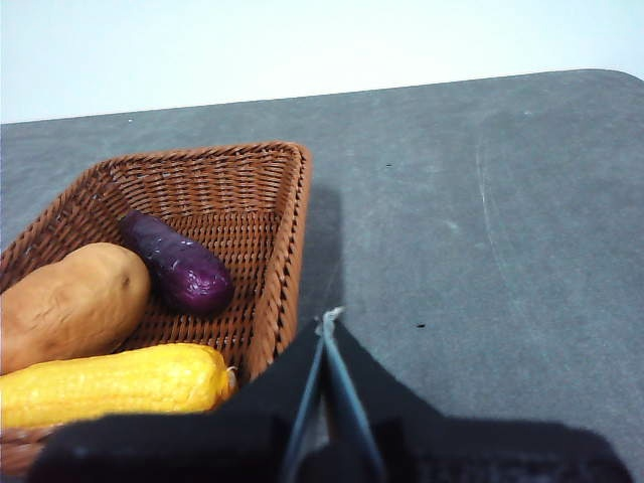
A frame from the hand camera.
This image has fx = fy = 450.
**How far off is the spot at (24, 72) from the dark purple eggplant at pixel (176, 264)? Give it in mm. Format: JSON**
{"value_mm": 628}

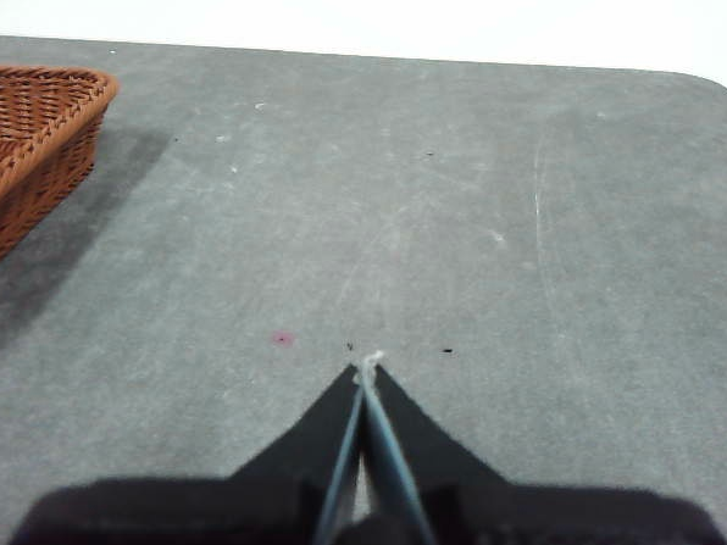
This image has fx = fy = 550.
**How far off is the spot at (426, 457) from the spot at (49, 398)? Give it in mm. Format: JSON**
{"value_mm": 234}

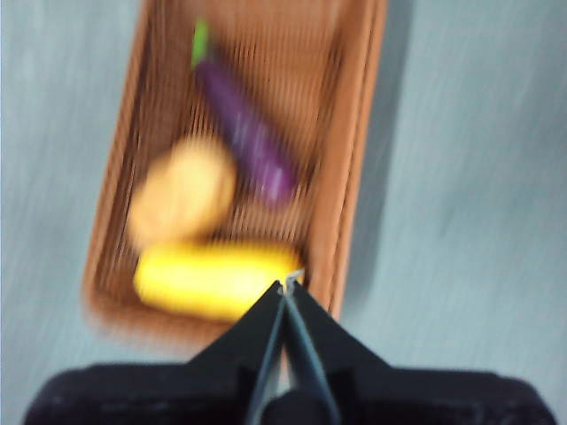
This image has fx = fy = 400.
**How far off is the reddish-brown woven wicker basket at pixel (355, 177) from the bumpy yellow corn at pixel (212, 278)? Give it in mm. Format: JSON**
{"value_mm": 127}

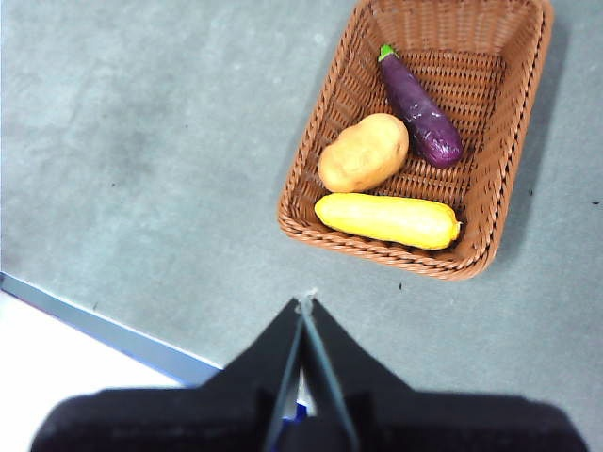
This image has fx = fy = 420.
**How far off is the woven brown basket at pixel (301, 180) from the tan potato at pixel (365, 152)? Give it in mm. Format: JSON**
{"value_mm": 65}

